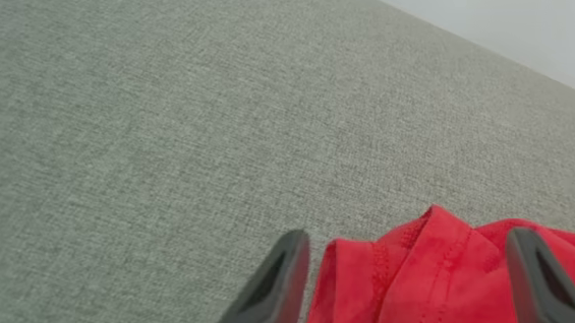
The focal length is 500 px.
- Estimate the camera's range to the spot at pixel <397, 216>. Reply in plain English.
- The image puts the spot at pixel <397, 216> at a depth of 7.5 inches.
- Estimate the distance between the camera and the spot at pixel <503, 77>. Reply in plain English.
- The spot at pixel <503, 77> lies at roughly 13.2 inches from the camera.
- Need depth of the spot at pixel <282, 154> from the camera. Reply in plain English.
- The image puts the spot at pixel <282, 154> at a depth of 8.0 inches.
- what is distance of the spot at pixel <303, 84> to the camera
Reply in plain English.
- The spot at pixel <303, 84> is at a depth of 9.7 inches.
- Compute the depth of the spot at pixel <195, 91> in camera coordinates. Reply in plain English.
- Along the camera's viewing axis, the spot at pixel <195, 91> is 8.7 inches out.
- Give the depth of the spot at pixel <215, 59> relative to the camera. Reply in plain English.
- The depth of the spot at pixel <215, 59> is 9.5 inches.
